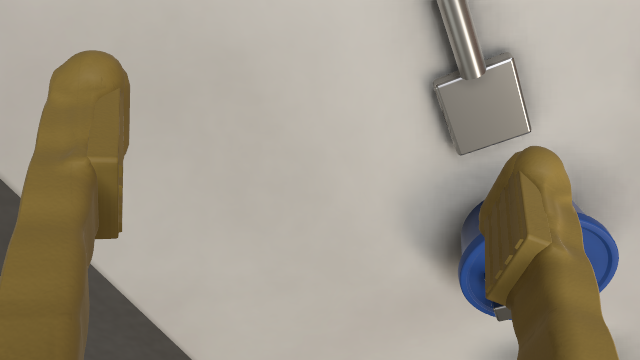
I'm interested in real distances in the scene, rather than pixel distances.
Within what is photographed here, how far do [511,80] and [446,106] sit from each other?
4.3cm

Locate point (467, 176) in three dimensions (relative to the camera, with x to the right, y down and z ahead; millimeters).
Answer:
(114, -3, 376)

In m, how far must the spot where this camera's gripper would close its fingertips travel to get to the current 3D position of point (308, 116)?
0.216

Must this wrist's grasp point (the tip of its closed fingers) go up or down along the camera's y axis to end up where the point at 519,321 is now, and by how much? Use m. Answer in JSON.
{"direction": "down", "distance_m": 0.040}

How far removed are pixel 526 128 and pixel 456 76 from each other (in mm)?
63

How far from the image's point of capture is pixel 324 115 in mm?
347

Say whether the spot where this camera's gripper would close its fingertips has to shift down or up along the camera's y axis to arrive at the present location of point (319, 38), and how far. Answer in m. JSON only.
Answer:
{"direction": "up", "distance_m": 0.081}

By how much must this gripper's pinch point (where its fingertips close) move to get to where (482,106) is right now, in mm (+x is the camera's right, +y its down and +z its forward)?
(108, -39, 188)

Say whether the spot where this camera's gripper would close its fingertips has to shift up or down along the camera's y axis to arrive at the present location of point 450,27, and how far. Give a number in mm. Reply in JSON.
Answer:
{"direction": "up", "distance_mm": 80}

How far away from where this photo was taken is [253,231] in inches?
16.50

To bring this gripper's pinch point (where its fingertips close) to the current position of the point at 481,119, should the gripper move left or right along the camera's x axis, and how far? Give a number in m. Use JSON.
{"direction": "right", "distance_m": 0.109}

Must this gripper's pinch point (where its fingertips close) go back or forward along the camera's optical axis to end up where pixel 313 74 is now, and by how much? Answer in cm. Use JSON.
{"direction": "forward", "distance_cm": 19.3}

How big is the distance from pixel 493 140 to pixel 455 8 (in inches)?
4.01

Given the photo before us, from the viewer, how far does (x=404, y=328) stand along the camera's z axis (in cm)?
49.4

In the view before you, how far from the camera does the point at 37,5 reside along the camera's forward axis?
0.307m

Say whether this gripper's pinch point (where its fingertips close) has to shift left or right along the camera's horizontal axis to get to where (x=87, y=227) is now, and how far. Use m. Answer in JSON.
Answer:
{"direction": "left", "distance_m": 0.042}

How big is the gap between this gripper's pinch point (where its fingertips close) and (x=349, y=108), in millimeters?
213

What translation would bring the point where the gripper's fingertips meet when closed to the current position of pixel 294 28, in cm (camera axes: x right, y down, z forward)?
(-1.7, -8.6, 17.4)

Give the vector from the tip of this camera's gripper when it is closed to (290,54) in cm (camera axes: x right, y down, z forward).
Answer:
(-2.0, -7.3, 18.5)

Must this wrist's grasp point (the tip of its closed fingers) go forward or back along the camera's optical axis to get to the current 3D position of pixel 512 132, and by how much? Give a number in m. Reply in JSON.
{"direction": "forward", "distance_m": 0.198}
